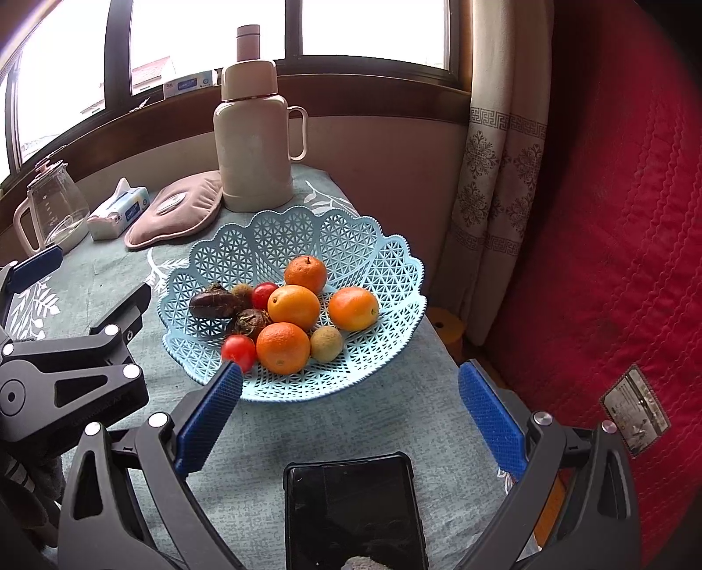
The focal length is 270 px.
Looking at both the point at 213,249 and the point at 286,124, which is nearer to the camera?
the point at 213,249

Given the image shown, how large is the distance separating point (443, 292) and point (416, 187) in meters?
0.436

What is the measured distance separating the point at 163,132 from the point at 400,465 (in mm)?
736

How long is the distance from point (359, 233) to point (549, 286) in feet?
2.572

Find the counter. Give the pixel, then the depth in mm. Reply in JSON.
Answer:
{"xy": [351, 421], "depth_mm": 167}

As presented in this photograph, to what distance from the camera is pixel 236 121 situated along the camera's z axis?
0.311 meters

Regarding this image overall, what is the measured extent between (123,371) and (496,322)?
1123mm

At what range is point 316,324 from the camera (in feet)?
0.767

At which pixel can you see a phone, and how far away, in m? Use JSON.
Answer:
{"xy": [353, 513], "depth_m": 0.112}

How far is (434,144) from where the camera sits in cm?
70.5

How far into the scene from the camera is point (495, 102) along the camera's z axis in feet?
1.723

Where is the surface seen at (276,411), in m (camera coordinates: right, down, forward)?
(-0.051, 0.088, 0.173)

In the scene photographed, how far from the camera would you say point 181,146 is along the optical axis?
490mm

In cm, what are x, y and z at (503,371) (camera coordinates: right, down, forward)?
(63.7, 34.3, 93.6)

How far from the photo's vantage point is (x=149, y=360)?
0.194 meters

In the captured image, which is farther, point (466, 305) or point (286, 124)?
point (466, 305)

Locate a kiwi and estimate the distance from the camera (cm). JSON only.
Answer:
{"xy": [326, 343], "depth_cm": 19.4}

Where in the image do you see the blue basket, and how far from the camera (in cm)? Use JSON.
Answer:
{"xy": [386, 280], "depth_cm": 24.4}

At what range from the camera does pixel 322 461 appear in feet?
0.482

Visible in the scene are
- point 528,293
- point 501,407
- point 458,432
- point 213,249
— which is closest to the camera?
point 501,407

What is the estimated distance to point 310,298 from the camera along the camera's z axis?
0.212 metres
